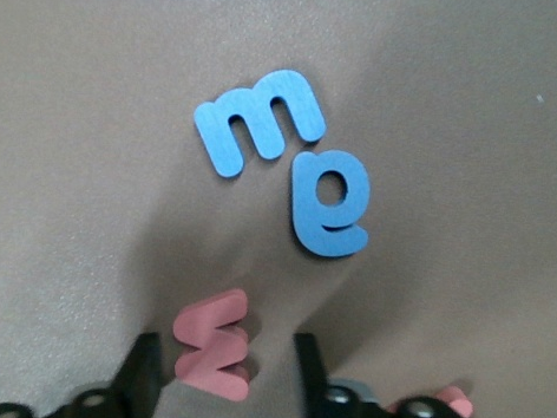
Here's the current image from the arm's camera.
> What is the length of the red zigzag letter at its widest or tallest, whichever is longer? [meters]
The maximum extent of the red zigzag letter is roughly 0.034 metres.
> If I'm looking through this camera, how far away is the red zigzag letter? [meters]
The camera's distance to the red zigzag letter comes out to 0.151 metres.
